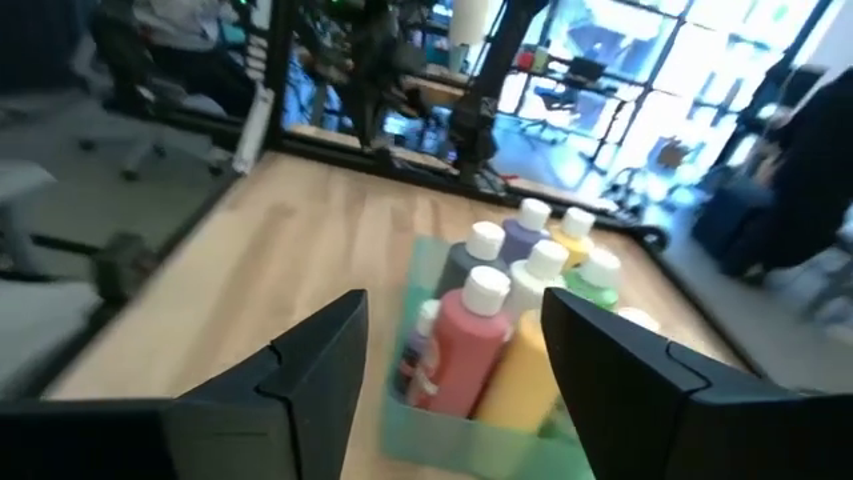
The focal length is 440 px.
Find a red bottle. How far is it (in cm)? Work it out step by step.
Position in the image: (460, 354)
Edge pixels: (433, 329), (498, 353)
Size in the image = sqrt((498 - 433)**2 + (353 - 329)**2) = 69 px
Physical size ~ 4.7 cm
Depth = focal length * physical size / size in the image = 440 * 4.7 / 69 = 30.0 cm
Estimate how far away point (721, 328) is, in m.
0.625
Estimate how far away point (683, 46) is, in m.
4.117
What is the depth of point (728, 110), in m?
4.190
